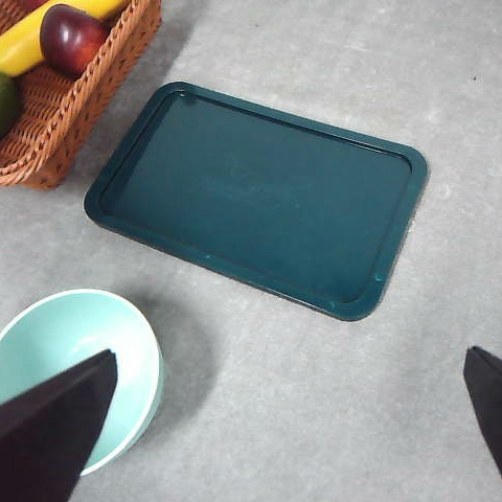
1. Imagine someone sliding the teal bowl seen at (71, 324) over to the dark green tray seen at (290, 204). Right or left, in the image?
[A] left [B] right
B
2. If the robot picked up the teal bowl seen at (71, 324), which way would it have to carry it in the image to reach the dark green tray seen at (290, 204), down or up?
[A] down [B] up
B
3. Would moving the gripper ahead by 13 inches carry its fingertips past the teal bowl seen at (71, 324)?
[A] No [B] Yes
B
